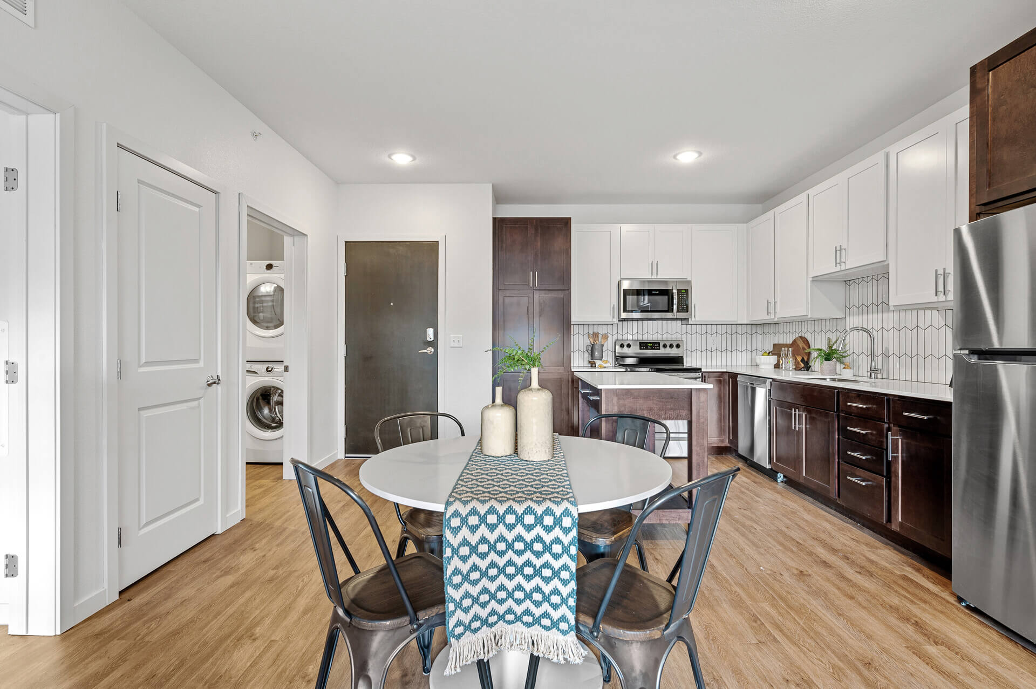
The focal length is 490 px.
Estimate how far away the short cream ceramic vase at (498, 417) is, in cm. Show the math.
Endpoints: (499, 385), (498, 456)
True span: about 24.4 cm
Span in pixels = sqrt((499 - 498)^2 + (456 - 385)^2) = 71 px
Distance from the camera = focal length * true span / span in pixels = 490 * 24.4 / 71 = 168.4 cm
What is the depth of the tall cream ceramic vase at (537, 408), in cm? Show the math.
Endpoints: (534, 367), (536, 460)
True span: about 31.1 cm
Span in pixels = sqrt((536 - 534)^2 + (460 - 367)^2) = 93 px
Distance from the camera = focal length * true span / span in pixels = 490 * 31.1 / 93 = 163.9 cm
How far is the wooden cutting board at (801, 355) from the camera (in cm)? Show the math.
Endpoints: (800, 335), (801, 370)
True span: about 32.3 cm
Span in pixels = sqrt((801 - 800)^2 + (370 - 335)^2) = 35 px
Distance from the camera = focal length * true span / span in pixels = 490 * 32.3 / 35 = 452.2 cm
